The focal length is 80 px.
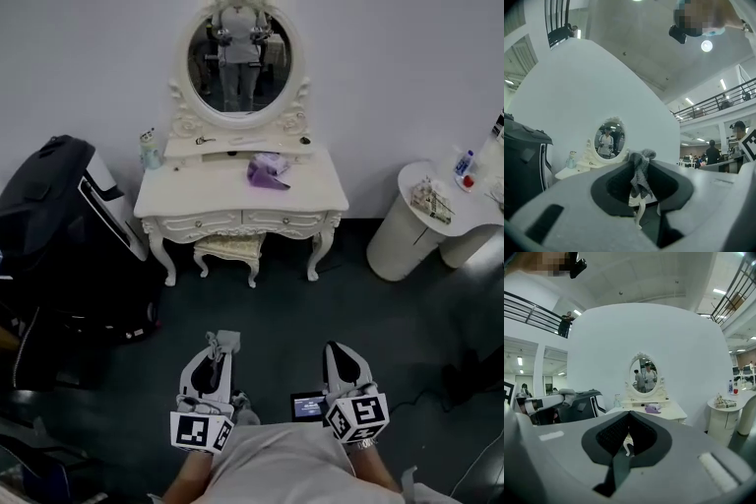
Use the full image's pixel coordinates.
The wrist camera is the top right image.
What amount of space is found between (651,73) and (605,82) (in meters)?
4.08

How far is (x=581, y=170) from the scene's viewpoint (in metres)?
0.77

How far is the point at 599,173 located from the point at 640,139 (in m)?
1.26

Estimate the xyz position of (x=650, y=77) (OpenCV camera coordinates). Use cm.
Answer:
(125.7, -315.5, 424.4)

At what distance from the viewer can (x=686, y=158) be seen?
5544mm

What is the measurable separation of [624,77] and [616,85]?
35.2 cm

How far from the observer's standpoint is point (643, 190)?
0.09m

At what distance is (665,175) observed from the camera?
0.07 m

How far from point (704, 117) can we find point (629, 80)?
3.48m

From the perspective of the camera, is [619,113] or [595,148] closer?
[595,148]

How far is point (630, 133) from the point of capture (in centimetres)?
125.3

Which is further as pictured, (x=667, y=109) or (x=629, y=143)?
(x=667, y=109)

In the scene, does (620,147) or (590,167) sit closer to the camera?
(590,167)

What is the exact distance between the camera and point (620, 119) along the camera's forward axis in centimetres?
122.9

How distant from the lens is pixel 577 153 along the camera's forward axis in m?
0.88

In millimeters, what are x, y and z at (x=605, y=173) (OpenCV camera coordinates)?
(-27, 50, 72)

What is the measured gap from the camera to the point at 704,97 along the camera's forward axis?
3.45 m

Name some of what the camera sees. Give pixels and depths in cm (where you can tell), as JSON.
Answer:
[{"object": "mirror", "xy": [609, 139]}, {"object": "cloth", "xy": [640, 173], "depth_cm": 9.6}]
